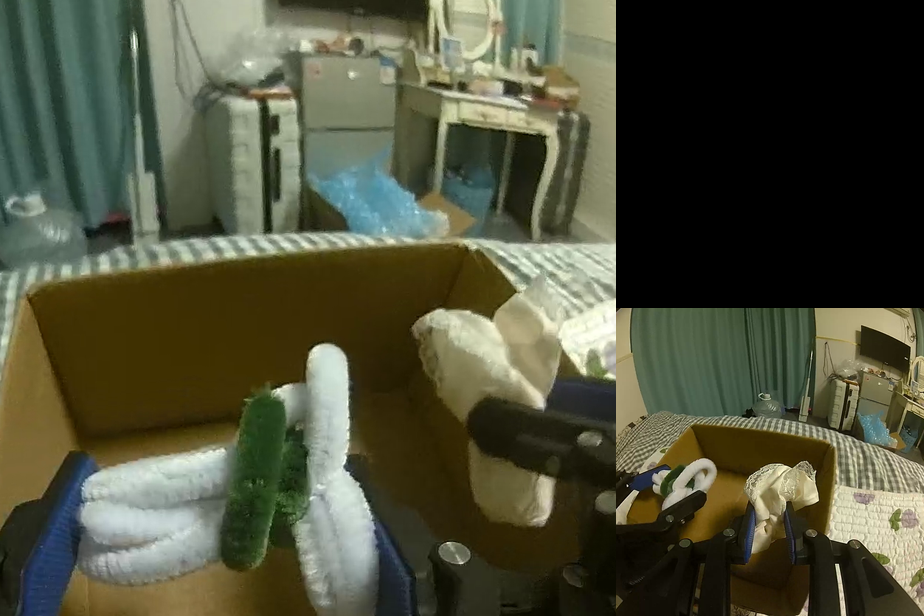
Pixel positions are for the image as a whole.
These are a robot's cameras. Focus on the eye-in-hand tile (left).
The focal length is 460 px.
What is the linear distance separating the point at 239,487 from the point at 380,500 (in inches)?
1.22

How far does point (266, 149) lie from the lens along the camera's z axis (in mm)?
1566

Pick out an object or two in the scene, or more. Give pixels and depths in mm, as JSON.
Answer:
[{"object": "open cardboard box", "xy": [44, 366], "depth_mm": 163}, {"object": "cloth", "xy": [487, 382], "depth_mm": 135}, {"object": "dressing table", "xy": [480, 100], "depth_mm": 1684}]

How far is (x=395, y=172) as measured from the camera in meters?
1.982

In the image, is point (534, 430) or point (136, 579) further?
point (534, 430)

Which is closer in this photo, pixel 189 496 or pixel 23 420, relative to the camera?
pixel 189 496

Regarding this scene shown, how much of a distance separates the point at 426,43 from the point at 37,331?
2.203 m

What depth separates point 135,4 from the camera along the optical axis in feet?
4.880

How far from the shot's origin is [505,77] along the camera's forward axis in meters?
1.847

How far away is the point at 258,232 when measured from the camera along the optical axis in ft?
5.736

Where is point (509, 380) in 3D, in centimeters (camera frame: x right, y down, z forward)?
(6.4, 2.1, 13.1)

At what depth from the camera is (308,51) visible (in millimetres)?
1507

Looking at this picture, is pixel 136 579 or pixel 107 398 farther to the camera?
pixel 107 398

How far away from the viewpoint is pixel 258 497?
0.084 meters

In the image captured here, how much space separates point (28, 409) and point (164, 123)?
1.900m

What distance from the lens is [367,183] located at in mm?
1459

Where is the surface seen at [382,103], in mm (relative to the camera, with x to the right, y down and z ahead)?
(327, -799, 1658)

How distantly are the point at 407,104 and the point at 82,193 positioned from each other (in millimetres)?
1514
